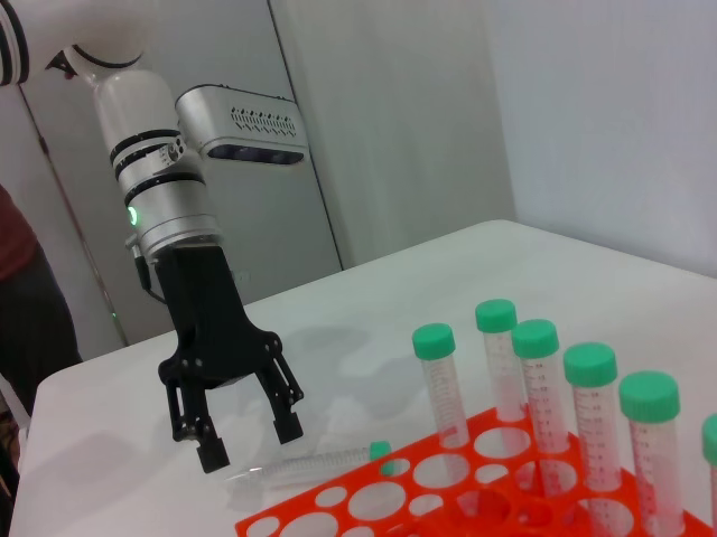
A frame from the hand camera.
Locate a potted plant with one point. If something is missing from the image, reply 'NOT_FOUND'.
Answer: NOT_FOUND
depth of the wall at (381, 124)
Report lengths in feet. Leave out the unit. If something is missing from the image, reply 'NOT_FOUND'.
Answer: 5.0
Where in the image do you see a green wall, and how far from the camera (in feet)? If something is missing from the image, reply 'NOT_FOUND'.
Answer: NOT_FOUND
